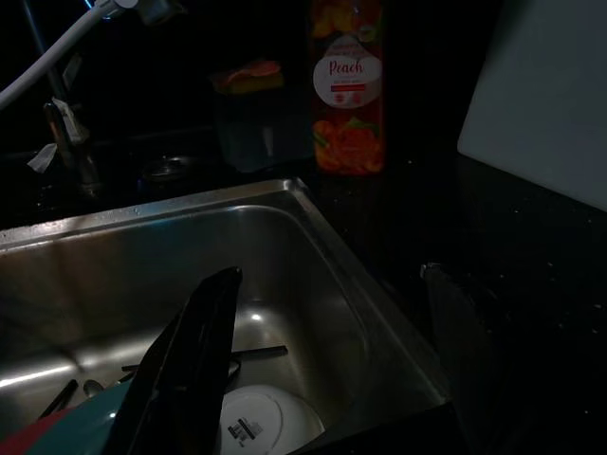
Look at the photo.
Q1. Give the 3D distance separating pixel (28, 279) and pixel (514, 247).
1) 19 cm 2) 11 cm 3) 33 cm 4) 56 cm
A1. 4)

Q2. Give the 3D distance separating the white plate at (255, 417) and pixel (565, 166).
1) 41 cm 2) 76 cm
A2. 1)

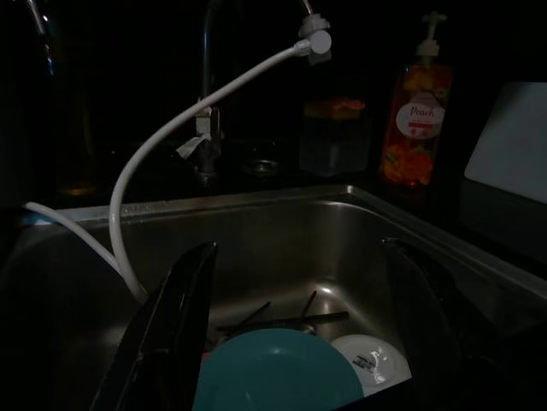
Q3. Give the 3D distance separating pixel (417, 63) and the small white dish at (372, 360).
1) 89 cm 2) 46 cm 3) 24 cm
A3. 2)

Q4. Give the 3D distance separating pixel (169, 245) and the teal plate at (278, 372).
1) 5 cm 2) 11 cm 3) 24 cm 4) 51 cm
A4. 3)

